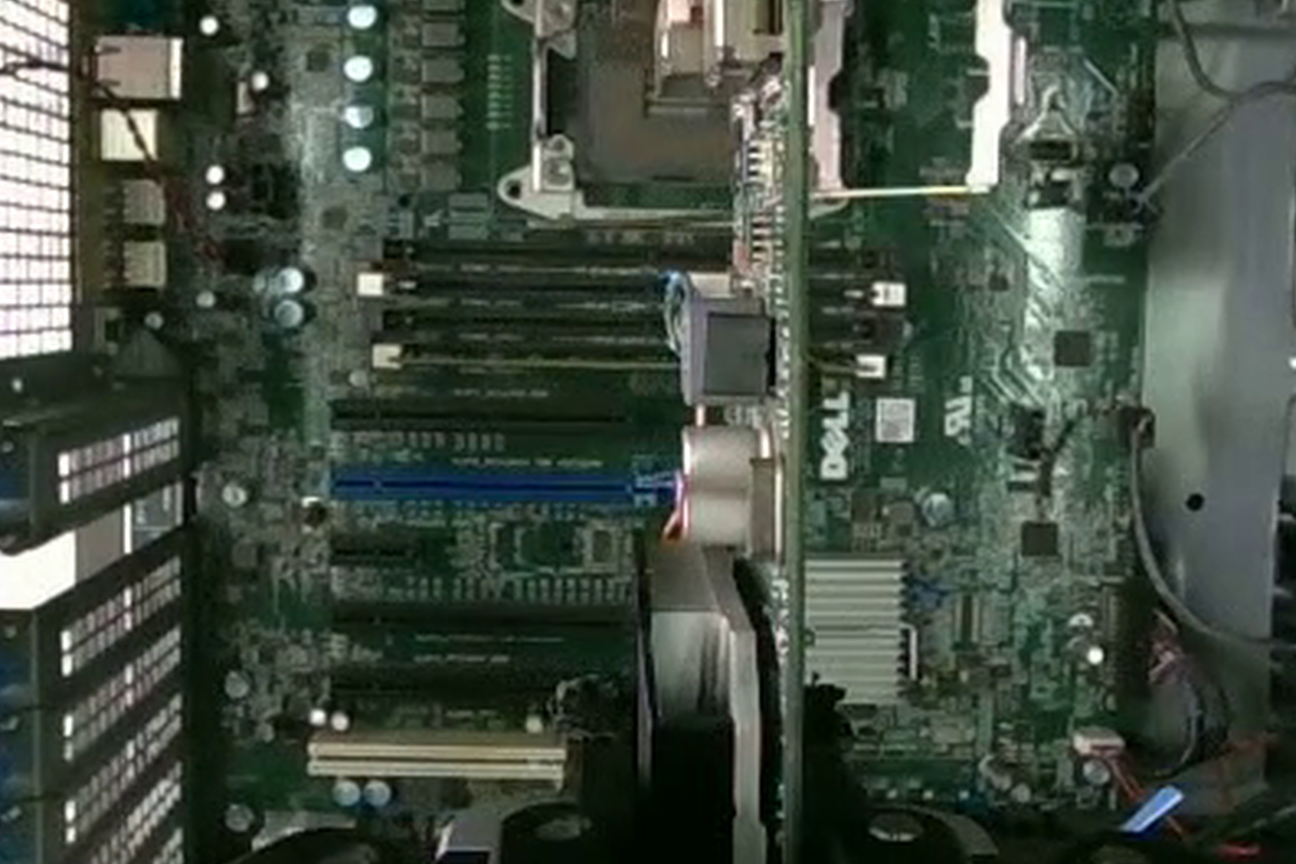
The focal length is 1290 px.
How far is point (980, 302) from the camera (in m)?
0.39
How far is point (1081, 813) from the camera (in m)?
0.40
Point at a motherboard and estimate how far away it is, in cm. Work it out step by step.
Position in the image: (453, 237)
Edges: (122, 307), (1140, 307)
Apparent span = 1140 - 122 = 1018 px
Real span ~ 30.3 cm
Depth = focal length * real span / apparent span = 1290 * 30.3 / 1018 = 38.4 cm
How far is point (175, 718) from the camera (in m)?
0.38
